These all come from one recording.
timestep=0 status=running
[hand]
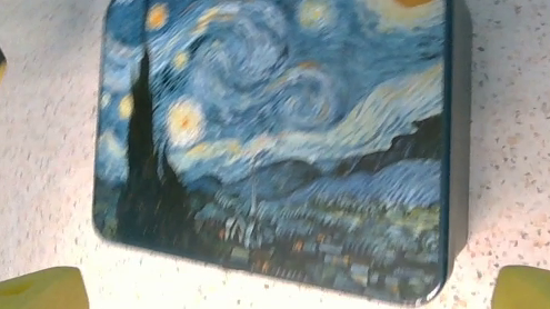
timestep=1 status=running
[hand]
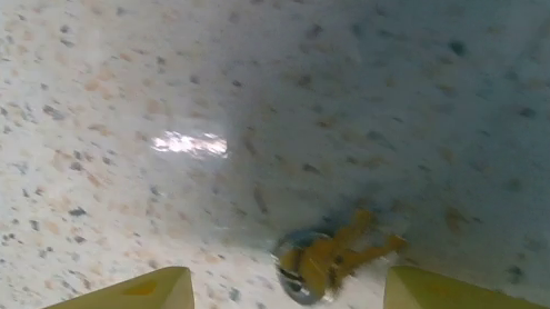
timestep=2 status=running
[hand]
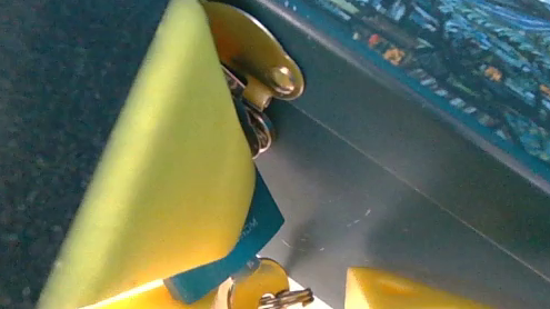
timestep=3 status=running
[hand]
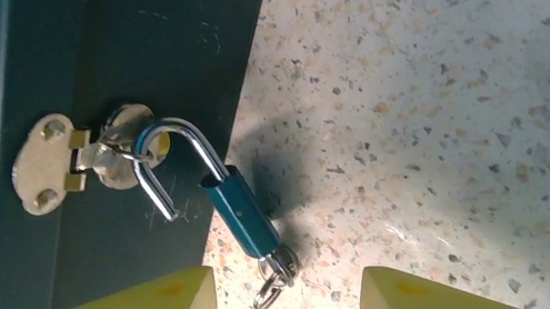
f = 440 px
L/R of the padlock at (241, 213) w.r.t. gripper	left
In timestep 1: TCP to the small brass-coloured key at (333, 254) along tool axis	6 millimeters
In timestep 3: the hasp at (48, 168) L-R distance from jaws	51 millimeters left
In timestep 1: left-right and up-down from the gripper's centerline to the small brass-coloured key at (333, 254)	10 millimeters right / 4 millimeters up
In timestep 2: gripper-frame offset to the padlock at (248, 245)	7 millimeters left / 21 millimeters up / 10 millimeters back
